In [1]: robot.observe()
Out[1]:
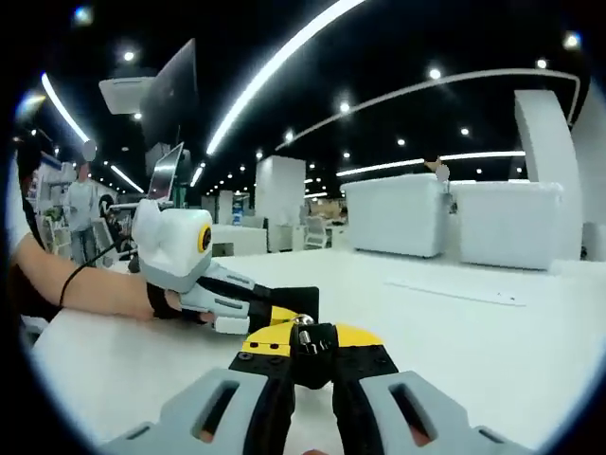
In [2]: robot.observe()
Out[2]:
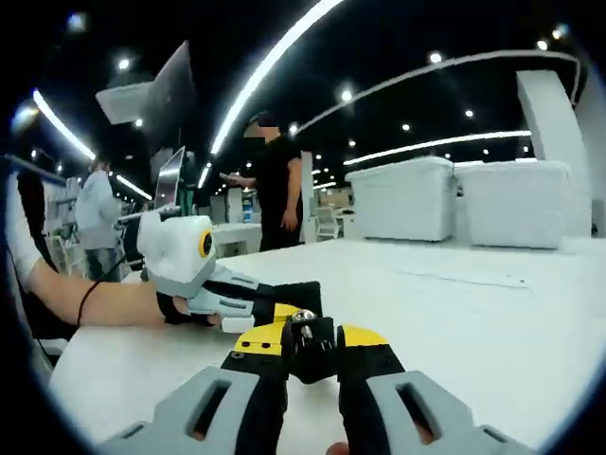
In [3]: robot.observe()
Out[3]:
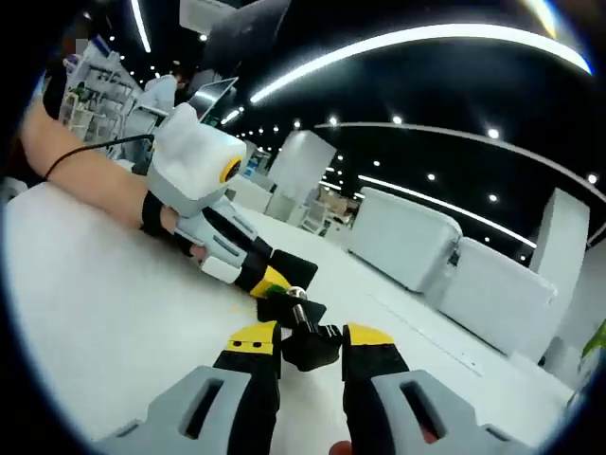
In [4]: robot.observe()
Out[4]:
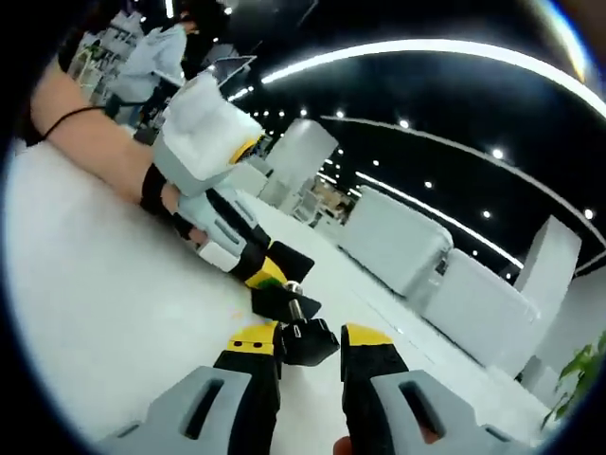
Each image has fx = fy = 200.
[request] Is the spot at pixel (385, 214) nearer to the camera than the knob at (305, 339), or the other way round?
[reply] the knob at (305, 339)
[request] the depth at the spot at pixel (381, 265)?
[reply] 2.3 feet
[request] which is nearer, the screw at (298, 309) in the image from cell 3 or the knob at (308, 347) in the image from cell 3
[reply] the knob
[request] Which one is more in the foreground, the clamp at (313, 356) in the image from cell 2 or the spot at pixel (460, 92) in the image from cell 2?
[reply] the clamp at (313, 356) in the image from cell 2
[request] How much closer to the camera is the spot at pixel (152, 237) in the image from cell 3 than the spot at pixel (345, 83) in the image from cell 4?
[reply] 8.8 feet
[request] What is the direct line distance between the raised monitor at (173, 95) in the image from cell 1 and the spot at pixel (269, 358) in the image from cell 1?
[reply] 3.1 feet
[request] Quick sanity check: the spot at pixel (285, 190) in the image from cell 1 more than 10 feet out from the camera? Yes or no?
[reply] yes
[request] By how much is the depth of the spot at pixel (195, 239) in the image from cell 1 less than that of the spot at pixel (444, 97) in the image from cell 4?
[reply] 5.3 feet
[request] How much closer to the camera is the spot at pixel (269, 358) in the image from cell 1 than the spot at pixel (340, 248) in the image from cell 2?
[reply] 1.9 feet
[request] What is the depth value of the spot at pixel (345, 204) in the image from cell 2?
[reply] 12.9 feet
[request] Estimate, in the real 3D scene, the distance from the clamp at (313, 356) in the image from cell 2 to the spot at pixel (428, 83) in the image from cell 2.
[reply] 12.5 feet
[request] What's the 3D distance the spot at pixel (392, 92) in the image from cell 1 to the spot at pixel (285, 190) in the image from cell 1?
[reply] 10.7 feet
